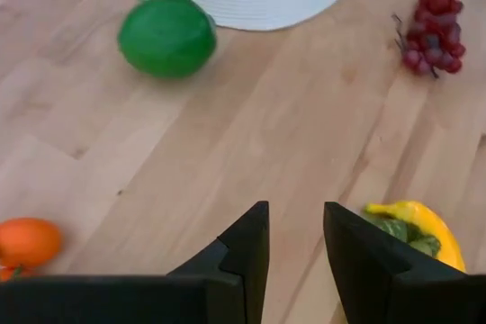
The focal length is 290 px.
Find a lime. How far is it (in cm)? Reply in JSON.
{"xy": [167, 35], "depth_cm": 24.1}
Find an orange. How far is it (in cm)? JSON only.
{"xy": [25, 238], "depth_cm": 20.7}
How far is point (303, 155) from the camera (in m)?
0.312
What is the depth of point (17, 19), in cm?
26.8
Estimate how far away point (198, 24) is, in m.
0.253
